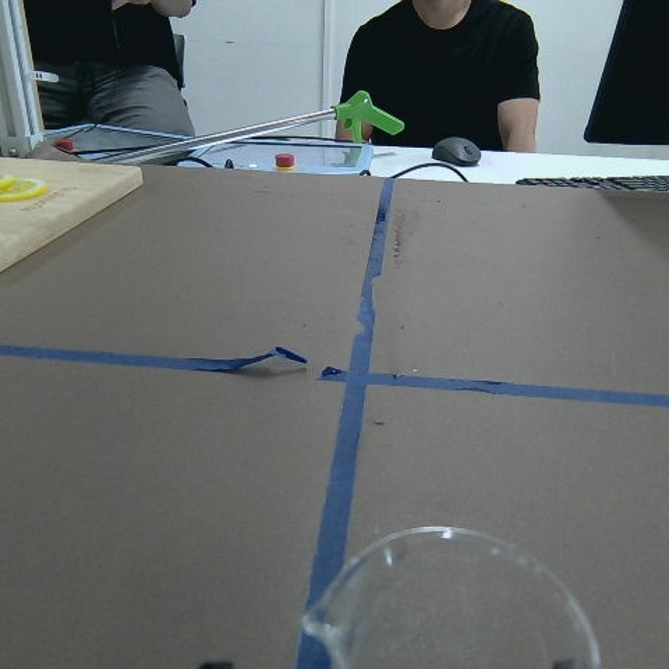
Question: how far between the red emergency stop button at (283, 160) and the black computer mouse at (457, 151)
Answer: ~38.3 centimetres

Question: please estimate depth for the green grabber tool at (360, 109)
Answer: ~116.5 centimetres

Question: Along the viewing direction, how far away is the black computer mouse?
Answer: ~119.7 centimetres

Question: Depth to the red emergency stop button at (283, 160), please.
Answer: ~97.8 centimetres

